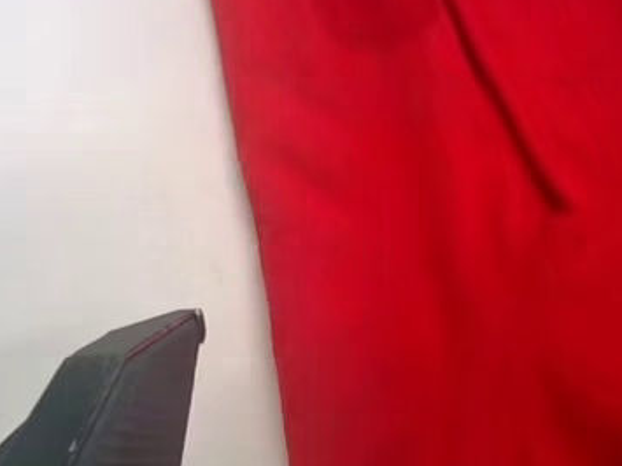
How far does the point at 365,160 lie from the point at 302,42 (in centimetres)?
4.5

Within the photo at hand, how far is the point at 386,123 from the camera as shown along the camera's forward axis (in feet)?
0.626

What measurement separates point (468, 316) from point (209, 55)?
0.103 m

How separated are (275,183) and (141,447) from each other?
0.353 feet

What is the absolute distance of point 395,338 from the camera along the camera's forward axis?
155mm

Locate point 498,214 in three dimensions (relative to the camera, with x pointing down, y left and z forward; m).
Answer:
(-0.005, -0.048, 0.175)

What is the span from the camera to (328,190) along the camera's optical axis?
0.175m

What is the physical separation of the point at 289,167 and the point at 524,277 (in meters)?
0.065

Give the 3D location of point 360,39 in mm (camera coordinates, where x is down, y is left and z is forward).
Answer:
(-57, -15, 207)

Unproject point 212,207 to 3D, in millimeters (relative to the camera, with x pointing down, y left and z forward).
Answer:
(-6, 24, 172)

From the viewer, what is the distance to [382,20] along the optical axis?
0.210 m

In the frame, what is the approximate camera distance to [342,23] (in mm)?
209

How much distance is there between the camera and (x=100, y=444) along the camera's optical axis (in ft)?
0.212

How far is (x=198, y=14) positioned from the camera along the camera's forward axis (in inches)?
8.10

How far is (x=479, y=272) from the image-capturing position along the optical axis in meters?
0.165

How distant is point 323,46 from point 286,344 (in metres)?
0.094

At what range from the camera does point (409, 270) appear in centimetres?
16.6
